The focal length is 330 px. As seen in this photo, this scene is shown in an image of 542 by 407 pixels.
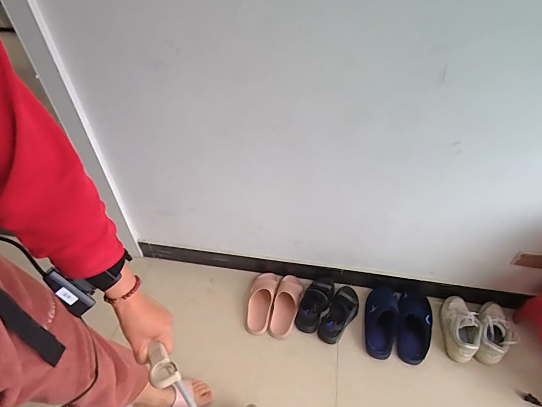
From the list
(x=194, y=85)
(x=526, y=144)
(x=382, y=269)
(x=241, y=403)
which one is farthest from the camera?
(x=382, y=269)

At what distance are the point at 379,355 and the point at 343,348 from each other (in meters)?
0.123

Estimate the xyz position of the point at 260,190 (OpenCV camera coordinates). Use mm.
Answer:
(-37, -44, 1124)

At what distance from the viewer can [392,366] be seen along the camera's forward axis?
3.683ft

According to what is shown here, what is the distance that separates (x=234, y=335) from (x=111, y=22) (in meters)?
1.044

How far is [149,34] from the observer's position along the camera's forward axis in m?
0.807

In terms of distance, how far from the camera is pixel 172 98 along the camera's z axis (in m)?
0.930

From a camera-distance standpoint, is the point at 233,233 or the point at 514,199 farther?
the point at 233,233

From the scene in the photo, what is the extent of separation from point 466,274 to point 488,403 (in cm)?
40.7

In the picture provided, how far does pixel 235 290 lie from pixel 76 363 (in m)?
0.784

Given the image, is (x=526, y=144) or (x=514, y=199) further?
(x=514, y=199)

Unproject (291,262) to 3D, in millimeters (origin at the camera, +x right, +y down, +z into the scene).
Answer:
(84, 241, 1333)

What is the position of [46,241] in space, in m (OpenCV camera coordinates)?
(-0.247, 0.042, 0.363)

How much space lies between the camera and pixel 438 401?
1.054 meters

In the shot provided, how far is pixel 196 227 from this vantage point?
1.289 metres

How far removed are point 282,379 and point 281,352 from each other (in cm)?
8.9

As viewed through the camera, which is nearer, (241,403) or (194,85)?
(194,85)

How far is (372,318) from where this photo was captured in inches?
47.15

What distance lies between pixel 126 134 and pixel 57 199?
75.5 cm

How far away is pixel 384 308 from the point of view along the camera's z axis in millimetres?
1184

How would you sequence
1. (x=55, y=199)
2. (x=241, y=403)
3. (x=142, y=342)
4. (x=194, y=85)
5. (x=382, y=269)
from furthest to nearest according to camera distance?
(x=382, y=269) > (x=241, y=403) > (x=194, y=85) > (x=142, y=342) > (x=55, y=199)

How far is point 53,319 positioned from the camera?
0.539m

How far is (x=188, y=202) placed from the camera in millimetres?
1211
